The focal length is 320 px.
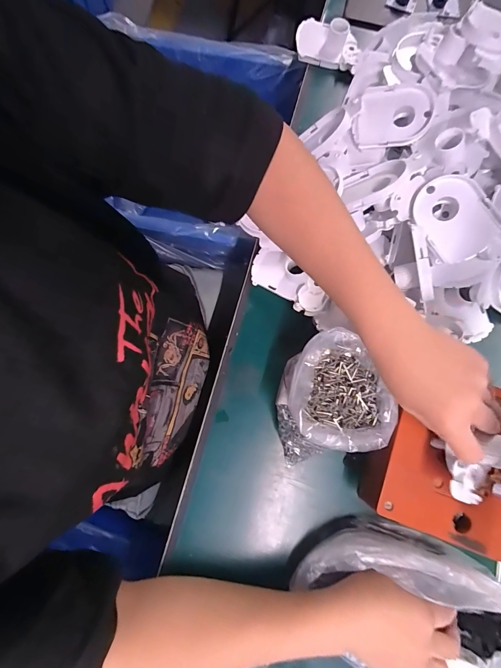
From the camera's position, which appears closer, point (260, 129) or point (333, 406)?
point (260, 129)

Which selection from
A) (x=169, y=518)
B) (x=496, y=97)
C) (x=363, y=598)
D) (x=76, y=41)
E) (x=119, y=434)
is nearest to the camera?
(x=76, y=41)

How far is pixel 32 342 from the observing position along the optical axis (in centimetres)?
20.0

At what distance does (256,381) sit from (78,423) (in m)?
0.198

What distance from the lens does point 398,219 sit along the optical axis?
354mm

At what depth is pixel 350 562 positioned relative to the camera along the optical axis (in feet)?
1.002

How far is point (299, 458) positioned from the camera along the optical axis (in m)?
0.353

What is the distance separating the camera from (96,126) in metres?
0.210

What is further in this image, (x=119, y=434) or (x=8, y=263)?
(x=119, y=434)

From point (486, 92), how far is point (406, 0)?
0.268 metres

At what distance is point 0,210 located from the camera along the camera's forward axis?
178 millimetres

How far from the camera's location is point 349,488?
0.366 metres

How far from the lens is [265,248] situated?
0.391m

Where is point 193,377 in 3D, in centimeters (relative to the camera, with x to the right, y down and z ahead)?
(-7.2, 5.5, 41.1)

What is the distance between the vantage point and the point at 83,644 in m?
0.238

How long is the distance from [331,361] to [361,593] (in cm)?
22.0

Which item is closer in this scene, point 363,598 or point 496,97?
point 363,598

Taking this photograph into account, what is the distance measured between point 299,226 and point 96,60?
170 mm

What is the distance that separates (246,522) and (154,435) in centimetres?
13.8

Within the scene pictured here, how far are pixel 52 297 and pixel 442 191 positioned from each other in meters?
0.371

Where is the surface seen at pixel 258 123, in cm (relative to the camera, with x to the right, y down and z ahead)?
(0.7, -16.9, 26.0)

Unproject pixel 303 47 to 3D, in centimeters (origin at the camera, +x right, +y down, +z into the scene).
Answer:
(7.5, -40.4, 45.7)

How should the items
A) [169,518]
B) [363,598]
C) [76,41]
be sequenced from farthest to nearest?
[169,518], [363,598], [76,41]
